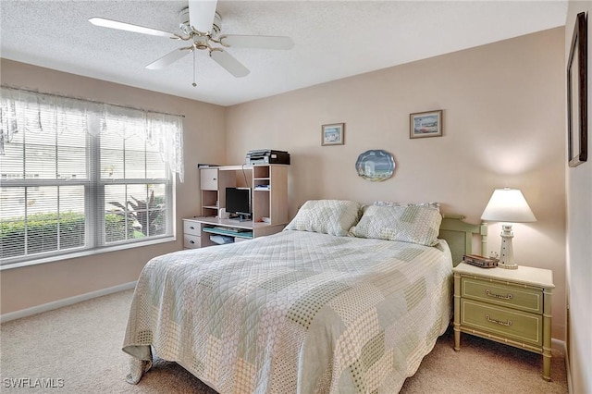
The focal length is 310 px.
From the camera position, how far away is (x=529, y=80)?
99.0 inches

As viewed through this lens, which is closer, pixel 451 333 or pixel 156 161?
pixel 451 333

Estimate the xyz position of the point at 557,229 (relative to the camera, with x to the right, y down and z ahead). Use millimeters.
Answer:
(2033, 255, 2422)

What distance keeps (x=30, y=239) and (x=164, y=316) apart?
2.29 meters

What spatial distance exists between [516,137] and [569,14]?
0.88m

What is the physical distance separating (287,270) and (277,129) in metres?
2.79

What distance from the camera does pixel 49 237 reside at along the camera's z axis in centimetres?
329

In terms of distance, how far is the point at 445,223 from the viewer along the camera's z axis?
2.89 metres

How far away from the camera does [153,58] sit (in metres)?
2.97

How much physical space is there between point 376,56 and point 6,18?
2910mm

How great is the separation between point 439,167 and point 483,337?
1473mm

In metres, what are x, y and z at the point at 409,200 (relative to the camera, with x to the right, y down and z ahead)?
(1.15, 0.03, 3.15)

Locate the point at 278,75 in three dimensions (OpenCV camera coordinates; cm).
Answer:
(-19, -136, 347)

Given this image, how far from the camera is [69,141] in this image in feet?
11.1

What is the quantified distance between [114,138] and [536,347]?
4459 mm

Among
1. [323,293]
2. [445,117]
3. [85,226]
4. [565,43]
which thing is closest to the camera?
[323,293]

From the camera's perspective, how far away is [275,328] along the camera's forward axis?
1.36m

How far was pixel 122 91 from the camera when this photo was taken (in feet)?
12.2

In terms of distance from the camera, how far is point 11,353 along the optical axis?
7.78ft

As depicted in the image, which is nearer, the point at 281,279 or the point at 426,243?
the point at 281,279

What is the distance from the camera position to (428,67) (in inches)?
118

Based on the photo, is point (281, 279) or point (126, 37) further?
point (126, 37)

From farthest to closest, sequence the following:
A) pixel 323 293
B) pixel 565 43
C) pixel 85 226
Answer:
1. pixel 85 226
2. pixel 565 43
3. pixel 323 293
